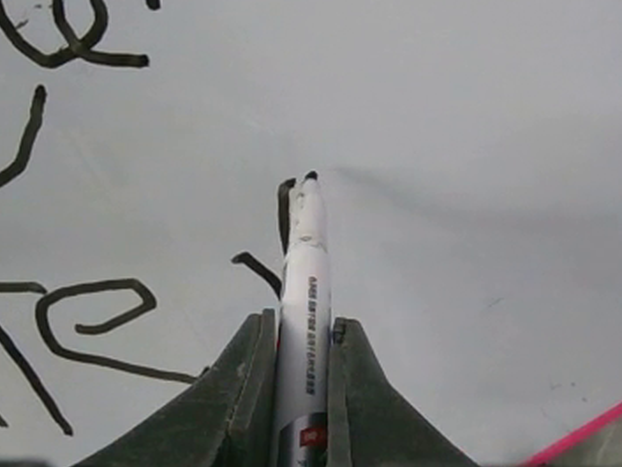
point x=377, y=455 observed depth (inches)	3
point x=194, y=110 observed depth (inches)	7
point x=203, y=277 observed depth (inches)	8
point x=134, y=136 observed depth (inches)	7
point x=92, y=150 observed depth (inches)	7
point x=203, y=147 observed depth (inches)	7
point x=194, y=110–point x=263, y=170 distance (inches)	1
